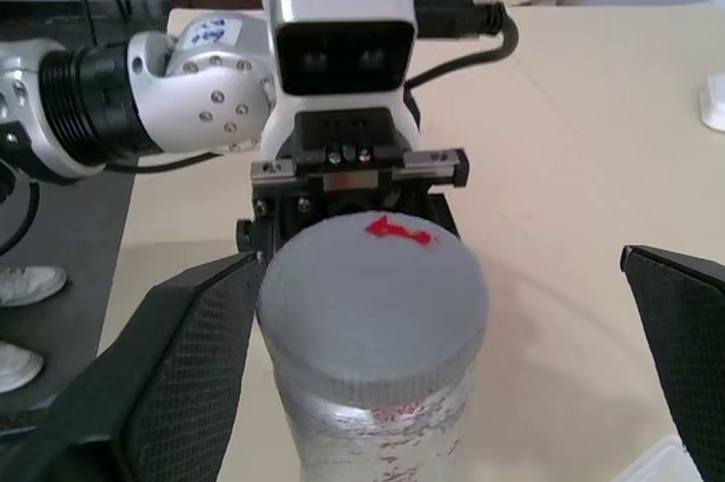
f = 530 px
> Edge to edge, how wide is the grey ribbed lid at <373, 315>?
1.8 in
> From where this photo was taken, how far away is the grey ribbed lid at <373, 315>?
3.9 in
